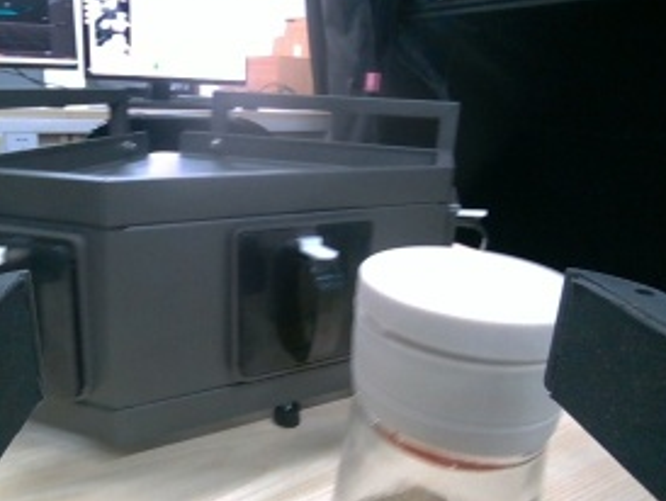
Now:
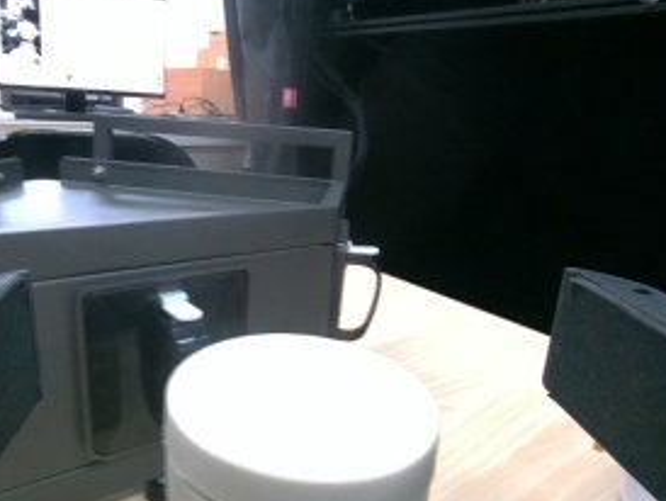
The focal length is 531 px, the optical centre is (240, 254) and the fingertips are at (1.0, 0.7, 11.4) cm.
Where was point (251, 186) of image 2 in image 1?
[364, 155]
